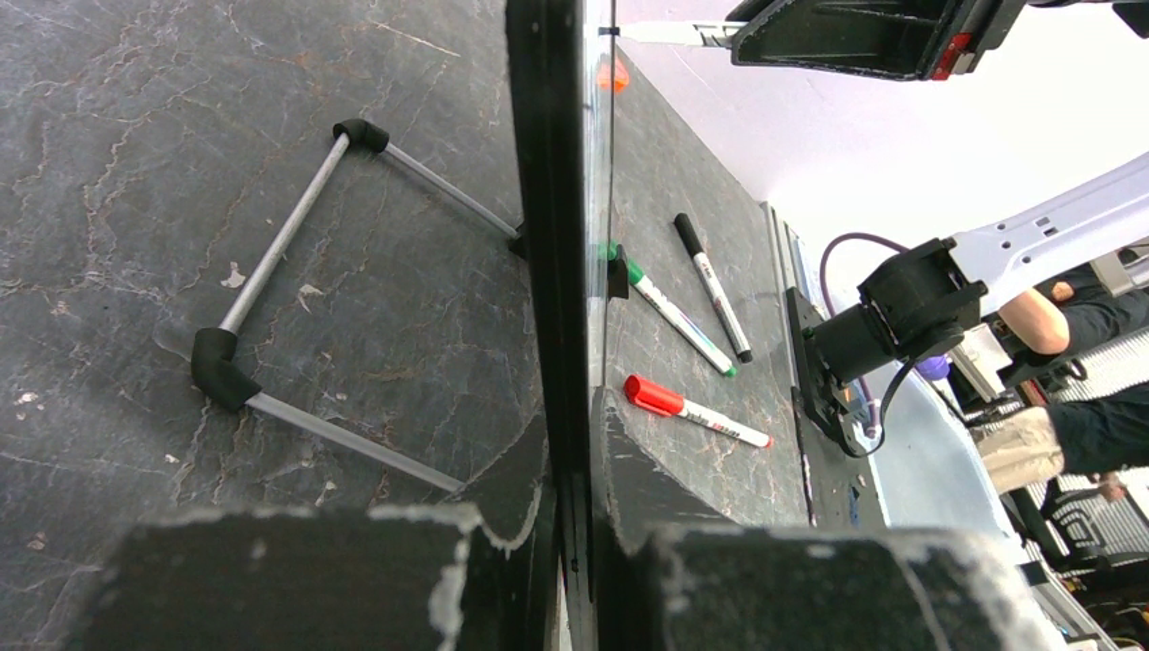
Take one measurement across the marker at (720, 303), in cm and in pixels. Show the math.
Real size ≈ 14.0 cm
Opposite edges: (678, 215), (749, 362)
Size in pixels = √((749 - 678)² + (362 - 215)²) = 163 px
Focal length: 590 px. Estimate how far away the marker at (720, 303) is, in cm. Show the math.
Distance = focal length × real size / size in pixels = 590 × 14.0 / 163 = 50.7 cm
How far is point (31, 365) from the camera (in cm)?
14.2
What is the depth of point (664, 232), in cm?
48.2
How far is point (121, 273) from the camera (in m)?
0.168
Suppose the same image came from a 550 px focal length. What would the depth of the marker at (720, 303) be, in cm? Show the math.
Distance = focal length × real size / size in pixels = 550 × 14.0 / 163 = 47.2 cm
